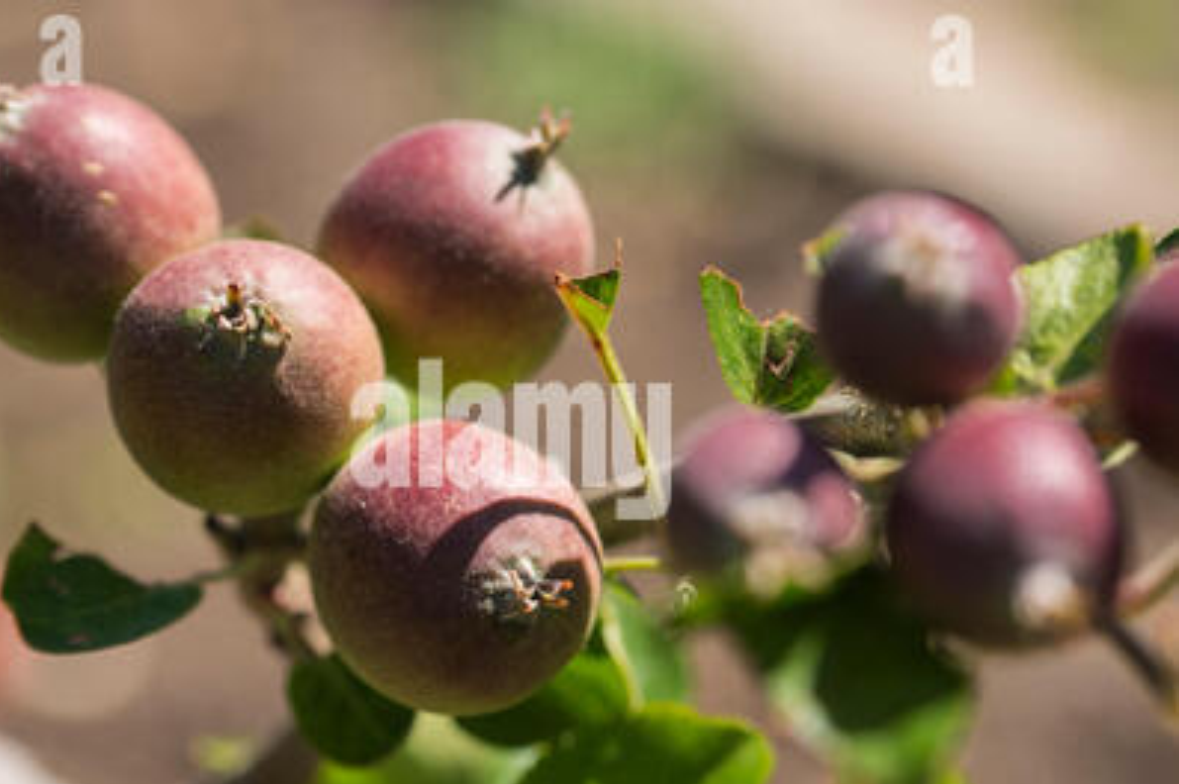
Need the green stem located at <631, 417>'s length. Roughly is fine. 19 millimeters
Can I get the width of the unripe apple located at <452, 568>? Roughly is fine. 29 millimeters
